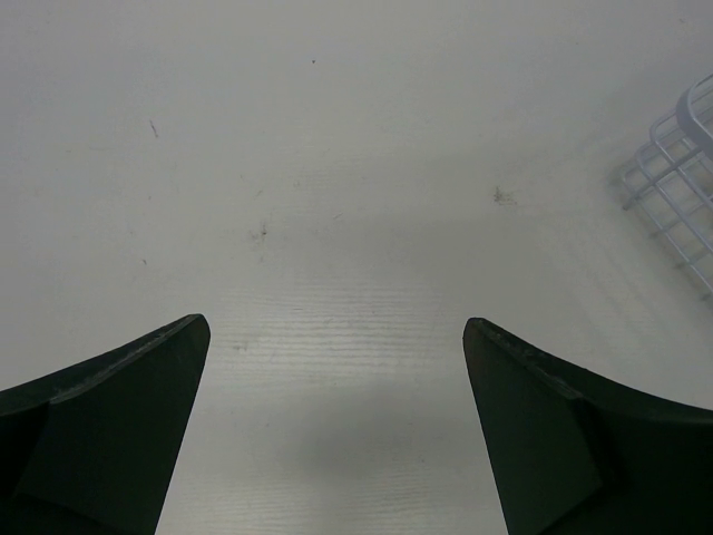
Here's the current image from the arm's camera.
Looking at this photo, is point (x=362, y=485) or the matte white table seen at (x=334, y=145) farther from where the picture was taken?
The matte white table seen at (x=334, y=145), by depth.

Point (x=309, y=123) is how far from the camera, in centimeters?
It's roughly 36.2cm from the lens.

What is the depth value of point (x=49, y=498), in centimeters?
It's roughly 7.3cm from the lens.

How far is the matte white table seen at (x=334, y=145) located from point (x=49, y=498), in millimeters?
Best guess: 321mm.

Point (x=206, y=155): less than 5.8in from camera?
no

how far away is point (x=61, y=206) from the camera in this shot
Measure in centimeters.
Estimated at 34.8cm.

